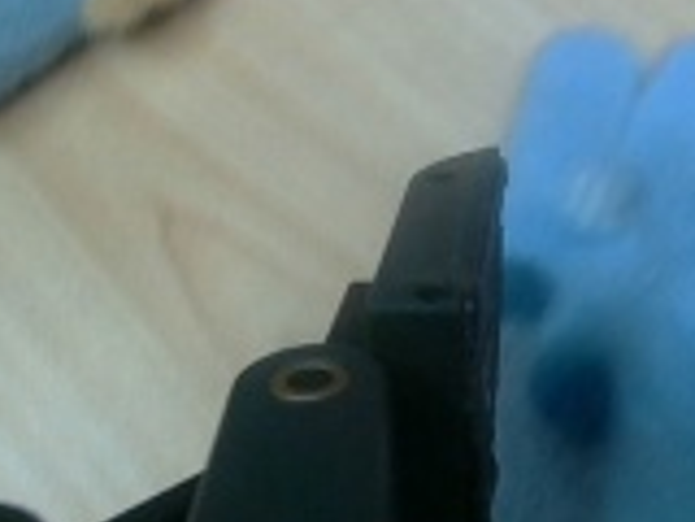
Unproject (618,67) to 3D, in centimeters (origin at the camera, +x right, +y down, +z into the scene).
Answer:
(4.6, -3.3, 15.4)

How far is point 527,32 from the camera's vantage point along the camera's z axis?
16.3cm

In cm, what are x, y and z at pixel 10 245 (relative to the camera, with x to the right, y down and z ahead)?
(-5.3, -0.3, 16.6)

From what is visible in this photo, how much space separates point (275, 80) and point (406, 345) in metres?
0.107

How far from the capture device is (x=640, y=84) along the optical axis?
15.3 centimetres

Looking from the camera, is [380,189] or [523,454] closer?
[523,454]

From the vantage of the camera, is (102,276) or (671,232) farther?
(102,276)

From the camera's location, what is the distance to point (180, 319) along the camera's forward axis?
155mm

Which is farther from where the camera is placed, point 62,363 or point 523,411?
point 62,363

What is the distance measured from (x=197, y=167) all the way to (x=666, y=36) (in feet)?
0.275

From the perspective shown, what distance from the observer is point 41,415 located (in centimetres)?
15.3

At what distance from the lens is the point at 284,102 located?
0.167 metres

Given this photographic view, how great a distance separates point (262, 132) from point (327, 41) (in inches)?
0.82

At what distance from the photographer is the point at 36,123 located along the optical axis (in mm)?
175

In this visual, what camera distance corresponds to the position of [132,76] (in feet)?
0.574

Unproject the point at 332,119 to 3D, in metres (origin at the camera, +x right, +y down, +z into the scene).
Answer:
(-0.002, -0.024, 0.164)

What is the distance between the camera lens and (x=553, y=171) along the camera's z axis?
14.4cm

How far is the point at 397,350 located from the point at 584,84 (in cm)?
9.8

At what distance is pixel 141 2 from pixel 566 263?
87mm

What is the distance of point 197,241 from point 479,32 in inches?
2.36

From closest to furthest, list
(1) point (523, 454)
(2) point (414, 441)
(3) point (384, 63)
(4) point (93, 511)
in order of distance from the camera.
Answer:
(2) point (414, 441) → (1) point (523, 454) → (4) point (93, 511) → (3) point (384, 63)

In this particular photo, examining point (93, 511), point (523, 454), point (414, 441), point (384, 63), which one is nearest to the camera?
point (414, 441)

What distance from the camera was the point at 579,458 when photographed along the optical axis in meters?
0.121
